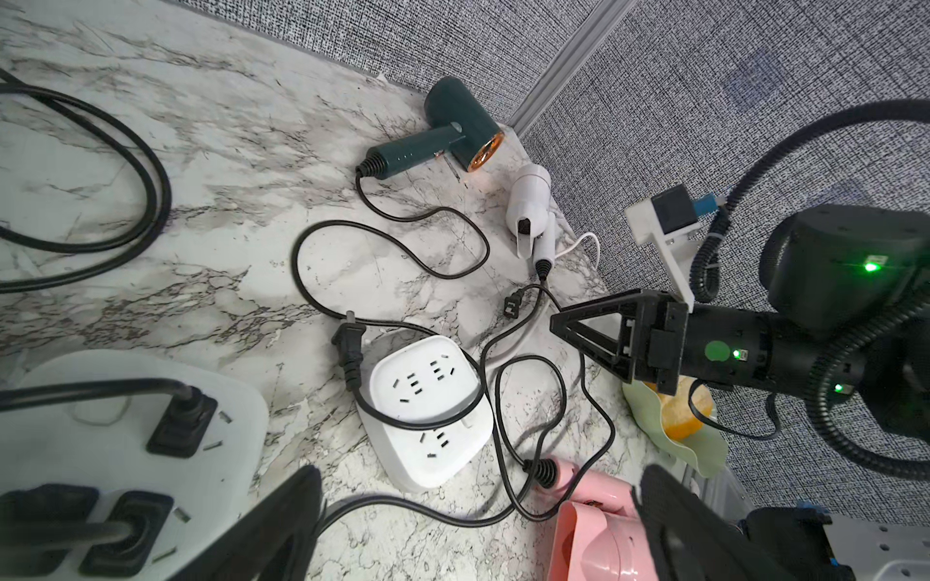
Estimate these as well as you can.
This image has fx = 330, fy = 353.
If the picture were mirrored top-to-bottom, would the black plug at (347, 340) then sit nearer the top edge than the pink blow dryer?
no

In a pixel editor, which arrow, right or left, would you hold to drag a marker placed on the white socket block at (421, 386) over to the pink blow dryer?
right

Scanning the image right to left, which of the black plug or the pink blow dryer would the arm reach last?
the black plug

